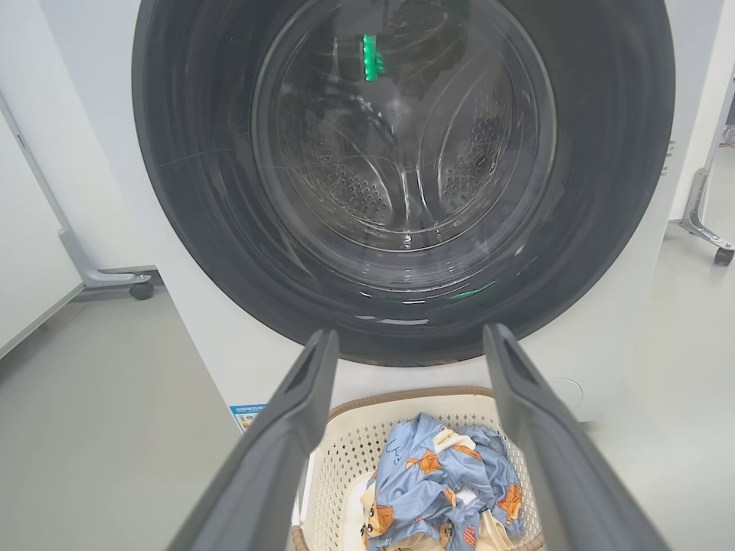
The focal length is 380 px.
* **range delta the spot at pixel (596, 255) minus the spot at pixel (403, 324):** -7.1 centimeters
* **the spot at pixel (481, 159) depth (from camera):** 41.3 centimeters
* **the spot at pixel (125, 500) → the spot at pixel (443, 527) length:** 49.4 centimeters
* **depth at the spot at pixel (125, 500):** 62.0 centimeters
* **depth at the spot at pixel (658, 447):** 54.8 centimeters
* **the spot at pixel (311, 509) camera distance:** 45.0 centimeters
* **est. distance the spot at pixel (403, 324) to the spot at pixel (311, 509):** 23.6 centimeters
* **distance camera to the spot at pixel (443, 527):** 45.5 centimeters
